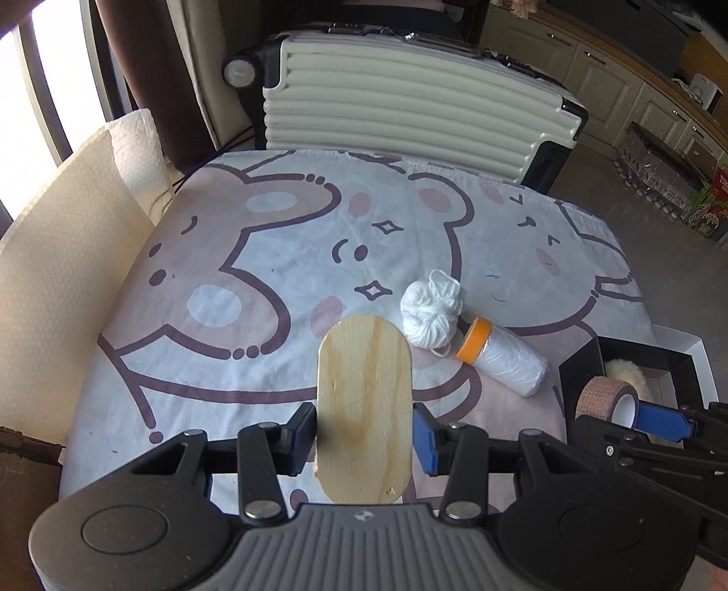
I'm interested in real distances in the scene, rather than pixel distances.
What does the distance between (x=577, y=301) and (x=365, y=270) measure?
276mm

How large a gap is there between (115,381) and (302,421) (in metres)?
0.28

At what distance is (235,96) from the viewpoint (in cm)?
39.5

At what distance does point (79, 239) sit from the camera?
273 mm

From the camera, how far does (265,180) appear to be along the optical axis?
0.42 meters

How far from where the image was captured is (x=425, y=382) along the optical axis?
0.30 metres

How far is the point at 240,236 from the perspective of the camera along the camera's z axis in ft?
1.22

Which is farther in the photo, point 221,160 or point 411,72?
point 221,160

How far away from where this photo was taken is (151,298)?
0.33 metres

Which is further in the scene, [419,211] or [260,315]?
[419,211]

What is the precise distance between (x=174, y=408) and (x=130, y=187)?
0.33 metres

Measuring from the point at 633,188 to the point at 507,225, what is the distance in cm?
114.1

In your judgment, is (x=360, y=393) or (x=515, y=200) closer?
(x=360, y=393)

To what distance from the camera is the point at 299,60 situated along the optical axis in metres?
0.33

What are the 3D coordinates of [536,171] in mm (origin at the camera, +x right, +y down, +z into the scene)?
(282, -262, 454)

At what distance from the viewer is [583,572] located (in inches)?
1.46

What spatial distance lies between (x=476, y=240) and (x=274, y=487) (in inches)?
15.81

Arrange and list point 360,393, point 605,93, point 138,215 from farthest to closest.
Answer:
point 605,93 → point 138,215 → point 360,393

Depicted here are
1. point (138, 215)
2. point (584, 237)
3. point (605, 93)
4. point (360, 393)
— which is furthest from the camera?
point (605, 93)

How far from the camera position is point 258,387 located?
0.28 meters

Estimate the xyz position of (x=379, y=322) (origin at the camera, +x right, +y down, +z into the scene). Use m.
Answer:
(0.007, -0.004, 0.150)

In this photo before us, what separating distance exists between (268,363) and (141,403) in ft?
0.44

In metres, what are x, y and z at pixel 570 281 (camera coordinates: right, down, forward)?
(0.277, -0.069, 0.390)
